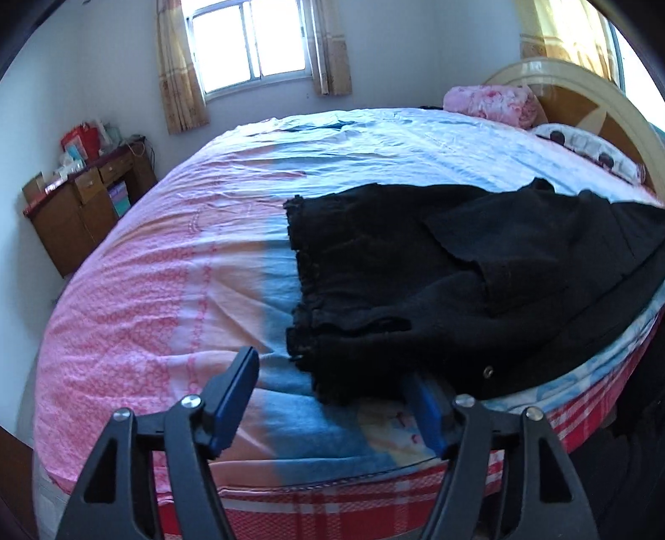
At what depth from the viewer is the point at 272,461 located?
0.325ft

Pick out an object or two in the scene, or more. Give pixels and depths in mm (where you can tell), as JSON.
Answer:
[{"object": "round headboard", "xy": [586, 97]}, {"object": "bed", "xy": [164, 290], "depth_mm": 178}, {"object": "pink folded blanket", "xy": [492, 102], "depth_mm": 987}, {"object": "window", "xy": [252, 39]}, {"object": "wooden cabinet", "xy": [80, 206]}, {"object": "patterned pillow", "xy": [586, 147]}]

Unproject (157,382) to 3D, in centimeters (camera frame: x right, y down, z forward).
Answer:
(-11.2, 7.1, 12.5)

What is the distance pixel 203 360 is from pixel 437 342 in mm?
134

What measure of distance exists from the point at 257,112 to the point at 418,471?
2.401 meters

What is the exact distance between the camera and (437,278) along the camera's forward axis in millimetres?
137

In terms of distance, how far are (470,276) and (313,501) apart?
14.1 centimetres

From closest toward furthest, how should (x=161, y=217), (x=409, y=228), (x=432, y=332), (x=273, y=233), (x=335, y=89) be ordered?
(x=432, y=332) → (x=409, y=228) → (x=273, y=233) → (x=161, y=217) → (x=335, y=89)

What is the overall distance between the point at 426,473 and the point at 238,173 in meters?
0.414

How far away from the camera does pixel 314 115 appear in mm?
1124

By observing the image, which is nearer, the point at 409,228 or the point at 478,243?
the point at 478,243

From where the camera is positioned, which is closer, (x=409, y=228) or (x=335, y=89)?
(x=409, y=228)

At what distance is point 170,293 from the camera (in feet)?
0.577

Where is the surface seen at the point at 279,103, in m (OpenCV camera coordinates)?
(-0.443, -1.448, 1.854)

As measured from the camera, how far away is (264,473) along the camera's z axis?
0.095 metres

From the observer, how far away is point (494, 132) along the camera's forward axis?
26.49 inches

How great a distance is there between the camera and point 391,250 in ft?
0.509

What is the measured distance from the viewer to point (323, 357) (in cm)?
10.1
